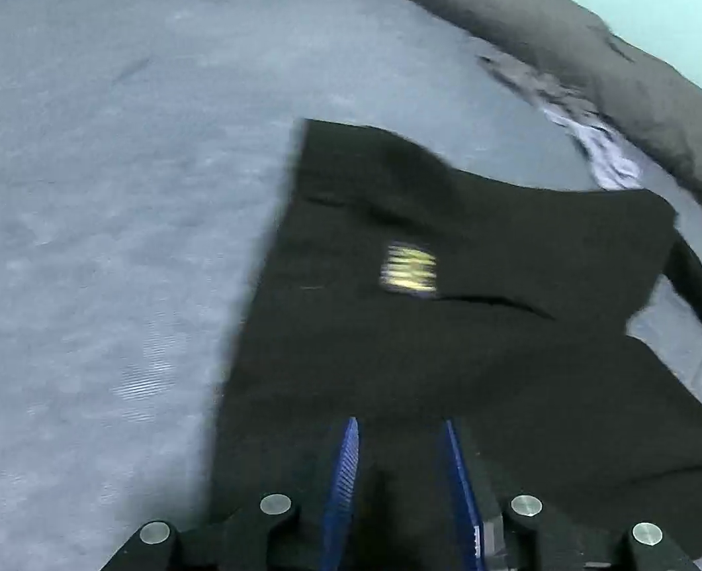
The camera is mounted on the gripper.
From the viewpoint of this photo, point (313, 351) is 20.6 centimetres away.
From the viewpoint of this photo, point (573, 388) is 25.1 centimetres away.
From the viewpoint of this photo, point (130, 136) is 25.2 centimetres away.
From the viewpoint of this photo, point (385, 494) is 18.0 centimetres away.
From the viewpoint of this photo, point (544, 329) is 25.7 centimetres away.
